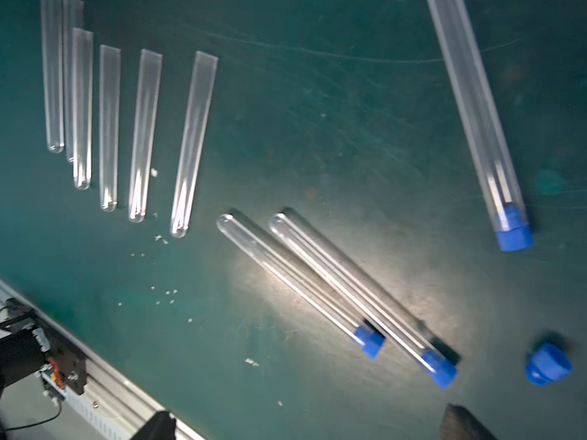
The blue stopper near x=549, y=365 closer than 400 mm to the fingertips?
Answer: Yep.
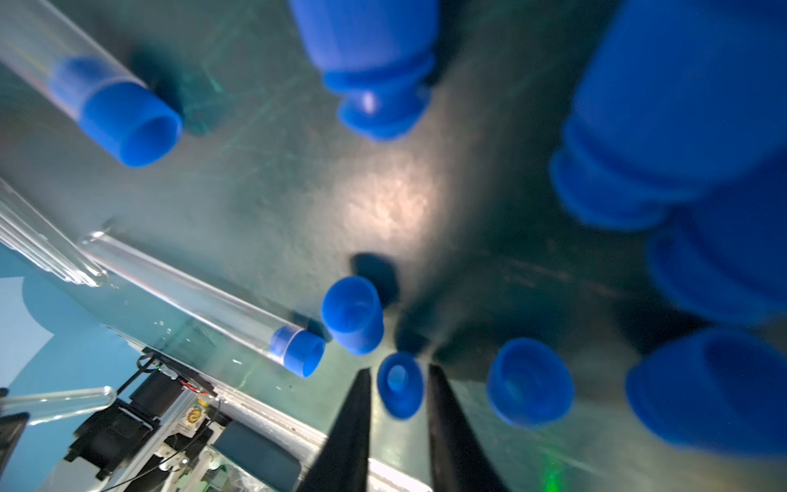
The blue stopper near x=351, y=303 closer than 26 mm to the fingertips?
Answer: Nope.
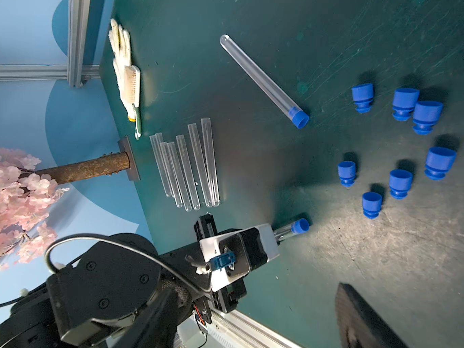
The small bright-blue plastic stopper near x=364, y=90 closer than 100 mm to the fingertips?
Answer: Nope.
